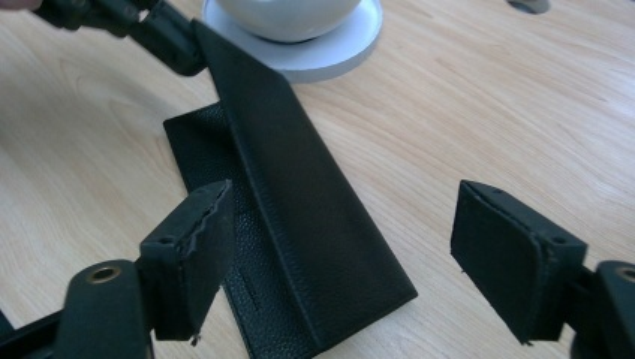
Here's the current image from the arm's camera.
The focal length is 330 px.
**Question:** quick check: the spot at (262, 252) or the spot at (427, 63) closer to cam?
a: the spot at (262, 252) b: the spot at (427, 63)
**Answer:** a

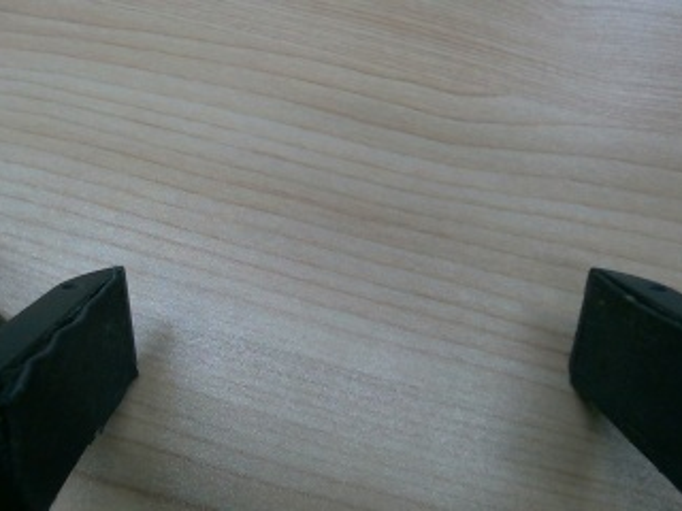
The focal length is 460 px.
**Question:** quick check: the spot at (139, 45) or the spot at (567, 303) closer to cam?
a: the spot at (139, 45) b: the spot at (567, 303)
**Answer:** b

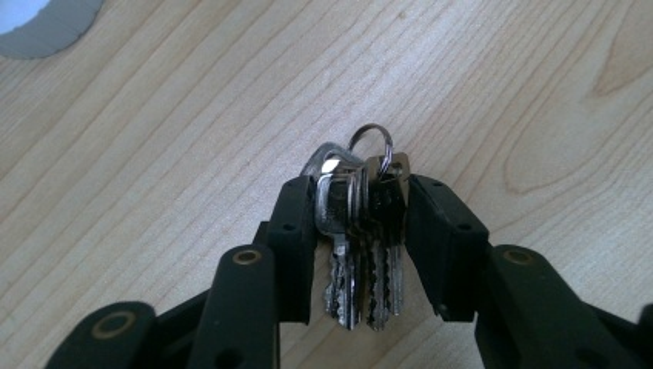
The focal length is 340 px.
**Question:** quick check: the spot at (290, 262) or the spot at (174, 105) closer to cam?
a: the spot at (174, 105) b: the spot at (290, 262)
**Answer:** b

